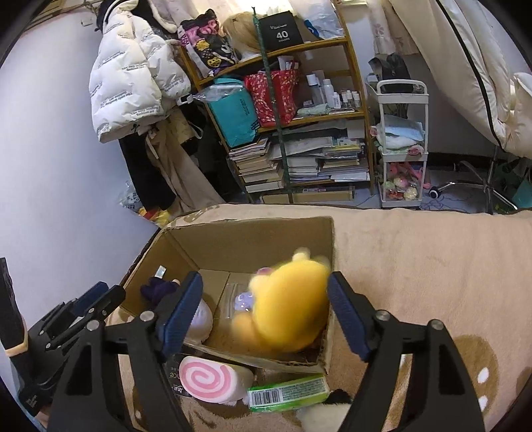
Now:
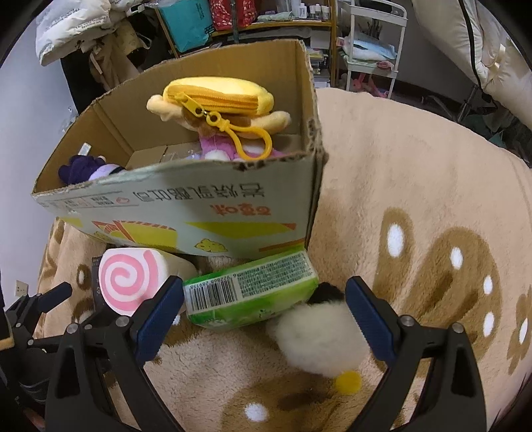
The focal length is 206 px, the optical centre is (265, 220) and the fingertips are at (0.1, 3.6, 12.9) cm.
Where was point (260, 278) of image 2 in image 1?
[295, 391]
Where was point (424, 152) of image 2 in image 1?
[437, 270]
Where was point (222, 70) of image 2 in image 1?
[274, 235]
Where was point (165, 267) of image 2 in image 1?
[236, 377]
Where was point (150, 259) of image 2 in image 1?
[225, 371]
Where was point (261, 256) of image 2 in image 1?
[297, 376]
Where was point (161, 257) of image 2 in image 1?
[233, 371]
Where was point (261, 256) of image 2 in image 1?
[297, 375]
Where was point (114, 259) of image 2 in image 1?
[195, 364]
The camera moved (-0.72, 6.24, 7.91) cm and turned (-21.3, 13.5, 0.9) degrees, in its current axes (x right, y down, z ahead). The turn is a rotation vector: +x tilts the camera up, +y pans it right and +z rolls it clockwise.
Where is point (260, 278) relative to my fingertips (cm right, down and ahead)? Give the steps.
Same point in image 1: (295, 391)
Lens distortion: too large to triangulate
Depth: about 10.8 cm
Right of the camera = (x - centre x) * depth / focal length = (260 - 265) * 10.8 / 206 = -0.3 cm
Down from the camera = (y - centre y) * depth / focal length = (278 - 220) * 10.8 / 206 = 3.0 cm
From the fingertips = (right, down, depth) - fingertips = (-0.3, 3.0, 10.8) - (0.1, 3.6, 12.9) = (-0.4, -0.6, -2.1) cm
Between the fingers? maybe
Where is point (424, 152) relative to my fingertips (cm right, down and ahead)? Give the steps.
Same point in image 1: (437, 270)
Lens distortion: too large to triangulate
Depth: about 18.5 cm
Right of the camera: about 19.4 cm
Down from the camera: about -8.4 cm
From the fingertips = (right, down, depth) - fingertips = (19.4, -8.4, 18.5) - (0.1, 3.6, 12.9) = (19.3, -12.0, 5.6) cm
Between the fingers? no
